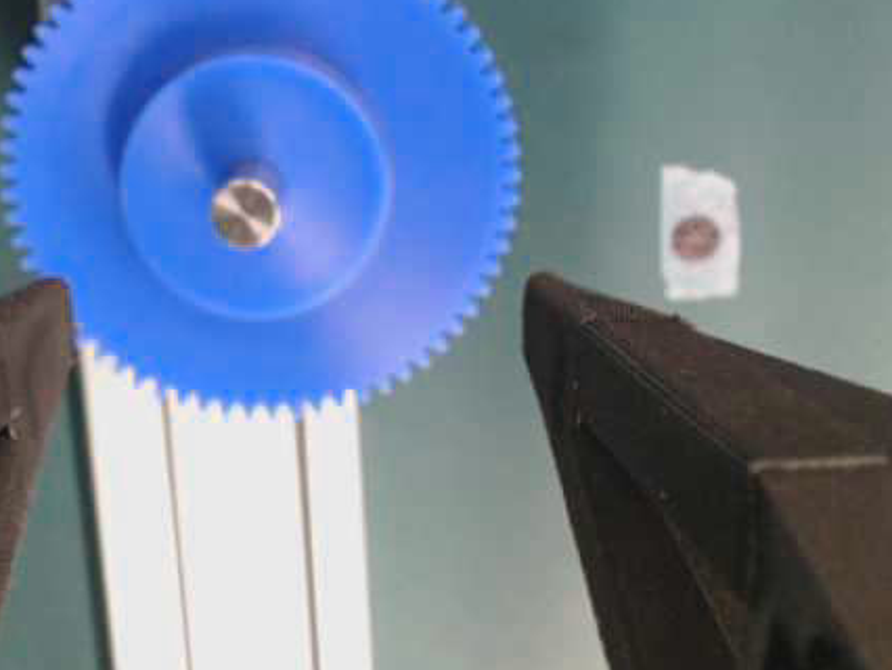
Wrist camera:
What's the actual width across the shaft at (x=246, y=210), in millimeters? 13 millimeters.
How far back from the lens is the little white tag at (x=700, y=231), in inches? 12.5 inches.
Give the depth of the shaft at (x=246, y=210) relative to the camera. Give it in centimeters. 23.3 centimeters.
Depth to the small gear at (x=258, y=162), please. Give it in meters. 0.249 meters.
